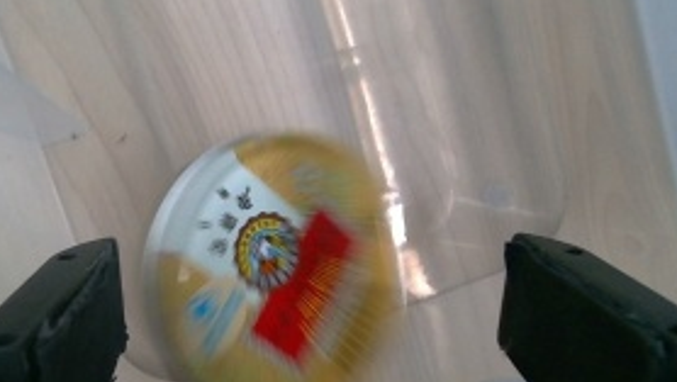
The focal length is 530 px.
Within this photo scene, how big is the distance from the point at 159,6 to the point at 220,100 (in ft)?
0.117

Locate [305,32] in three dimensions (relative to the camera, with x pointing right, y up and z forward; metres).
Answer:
(-0.012, 0.053, 0.183)

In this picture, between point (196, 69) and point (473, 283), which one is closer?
point (196, 69)

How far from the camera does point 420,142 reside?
0.195 m

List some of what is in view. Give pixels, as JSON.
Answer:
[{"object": "round tin", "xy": [276, 271]}]

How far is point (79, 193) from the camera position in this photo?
0.163m

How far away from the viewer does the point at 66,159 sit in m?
0.162

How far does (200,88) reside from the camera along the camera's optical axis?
173mm

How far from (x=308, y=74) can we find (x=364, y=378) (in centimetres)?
10.9

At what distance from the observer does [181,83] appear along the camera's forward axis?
0.172 m

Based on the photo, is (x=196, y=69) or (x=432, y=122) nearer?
(x=196, y=69)

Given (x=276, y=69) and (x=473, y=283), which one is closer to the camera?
(x=276, y=69)

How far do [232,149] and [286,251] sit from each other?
0.116 feet

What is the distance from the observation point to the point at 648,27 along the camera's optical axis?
22.1cm

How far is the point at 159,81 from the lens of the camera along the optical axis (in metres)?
0.170

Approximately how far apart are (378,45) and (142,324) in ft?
0.412

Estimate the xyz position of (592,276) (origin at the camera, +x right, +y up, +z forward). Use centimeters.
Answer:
(3.8, -1.3, 8.5)

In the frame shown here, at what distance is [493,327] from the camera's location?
0.669 ft
